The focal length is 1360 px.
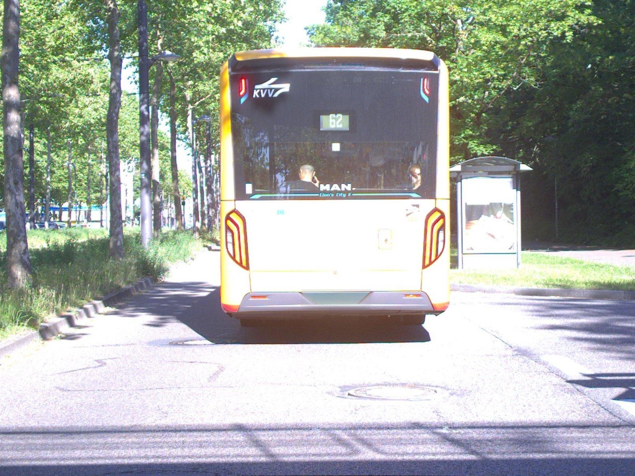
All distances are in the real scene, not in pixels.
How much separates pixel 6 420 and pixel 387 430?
2.82 meters

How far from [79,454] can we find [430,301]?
6.32 metres

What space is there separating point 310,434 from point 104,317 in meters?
10.6

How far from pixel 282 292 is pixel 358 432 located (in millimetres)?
5044

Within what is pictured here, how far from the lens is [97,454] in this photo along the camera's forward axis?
8.60m

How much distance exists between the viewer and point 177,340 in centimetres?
1621

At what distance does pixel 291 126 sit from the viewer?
14.4 meters

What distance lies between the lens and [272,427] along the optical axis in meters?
9.67

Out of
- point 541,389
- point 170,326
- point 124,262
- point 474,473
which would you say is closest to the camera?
point 474,473

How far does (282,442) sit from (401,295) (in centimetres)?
558

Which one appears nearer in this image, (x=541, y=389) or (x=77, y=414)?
(x=77, y=414)

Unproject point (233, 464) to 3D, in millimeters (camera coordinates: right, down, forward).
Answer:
(-512, 1364, 8255)

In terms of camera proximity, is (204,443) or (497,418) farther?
(497,418)

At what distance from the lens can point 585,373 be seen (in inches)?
496

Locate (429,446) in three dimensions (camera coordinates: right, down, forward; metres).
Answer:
(0.73, 1.35, 8.84)

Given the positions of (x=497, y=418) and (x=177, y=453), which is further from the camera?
(x=497, y=418)

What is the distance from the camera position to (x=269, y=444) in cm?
897

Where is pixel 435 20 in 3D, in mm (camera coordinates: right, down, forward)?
(3621, -6618, 41519)

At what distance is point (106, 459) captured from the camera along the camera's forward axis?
8.44m

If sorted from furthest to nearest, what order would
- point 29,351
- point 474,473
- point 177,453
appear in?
point 29,351 → point 177,453 → point 474,473

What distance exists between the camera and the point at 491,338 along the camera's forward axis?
15826 millimetres

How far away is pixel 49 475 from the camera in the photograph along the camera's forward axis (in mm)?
7991

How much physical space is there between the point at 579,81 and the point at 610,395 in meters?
38.7
